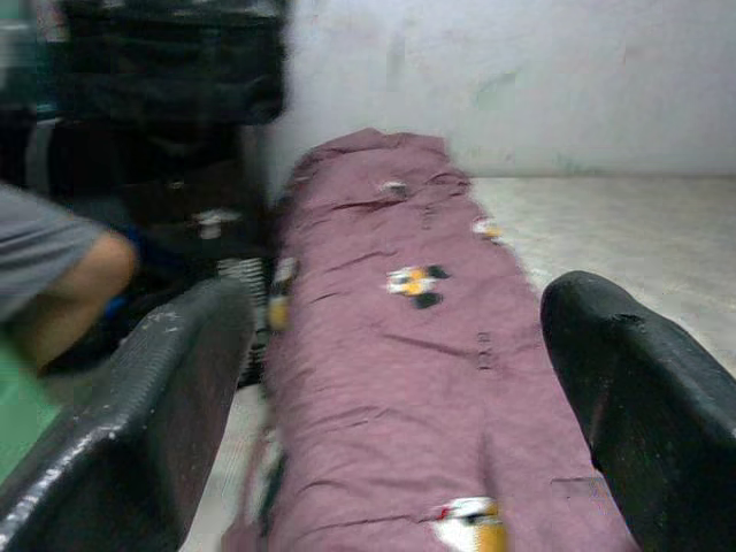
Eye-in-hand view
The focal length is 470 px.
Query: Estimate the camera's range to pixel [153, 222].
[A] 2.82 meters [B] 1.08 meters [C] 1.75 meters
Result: B
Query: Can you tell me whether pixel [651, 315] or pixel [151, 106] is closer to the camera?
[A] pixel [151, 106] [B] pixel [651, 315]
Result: B
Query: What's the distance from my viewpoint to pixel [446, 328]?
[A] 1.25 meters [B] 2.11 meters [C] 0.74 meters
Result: C
